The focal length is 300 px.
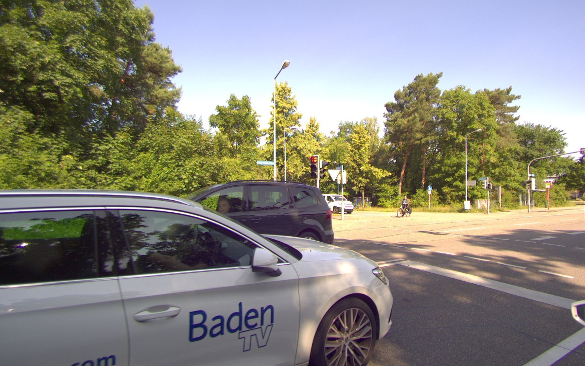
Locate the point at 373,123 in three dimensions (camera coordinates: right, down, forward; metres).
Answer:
(13.62, -10.15, 51.87)

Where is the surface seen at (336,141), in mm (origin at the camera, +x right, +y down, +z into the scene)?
(7265, -7288, 51930)

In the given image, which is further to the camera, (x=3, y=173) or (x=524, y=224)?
(x=524, y=224)

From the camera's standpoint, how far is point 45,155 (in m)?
14.5

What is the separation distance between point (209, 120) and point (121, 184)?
16369 millimetres

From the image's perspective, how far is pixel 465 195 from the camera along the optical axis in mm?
37140

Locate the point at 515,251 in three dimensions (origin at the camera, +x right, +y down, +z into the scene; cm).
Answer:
(548, 158, 745)

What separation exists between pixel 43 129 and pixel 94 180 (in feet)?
10.9

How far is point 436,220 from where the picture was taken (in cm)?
1700

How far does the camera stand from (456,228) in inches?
498

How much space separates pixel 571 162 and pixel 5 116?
7528cm

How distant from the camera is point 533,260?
21.5 ft

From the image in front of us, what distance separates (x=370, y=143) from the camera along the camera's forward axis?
48126 mm

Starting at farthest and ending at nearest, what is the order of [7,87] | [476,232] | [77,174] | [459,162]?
[459,162]
[7,87]
[77,174]
[476,232]

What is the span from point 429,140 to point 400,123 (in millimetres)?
8867

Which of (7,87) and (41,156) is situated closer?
(41,156)

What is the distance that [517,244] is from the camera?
843 cm

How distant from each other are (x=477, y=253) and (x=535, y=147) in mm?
61239

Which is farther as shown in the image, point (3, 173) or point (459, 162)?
point (459, 162)

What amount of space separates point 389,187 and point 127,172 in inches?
1375

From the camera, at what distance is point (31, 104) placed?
16.4 m

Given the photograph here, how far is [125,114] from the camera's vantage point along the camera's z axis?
67.9 ft

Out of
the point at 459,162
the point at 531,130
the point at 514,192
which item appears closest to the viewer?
the point at 459,162
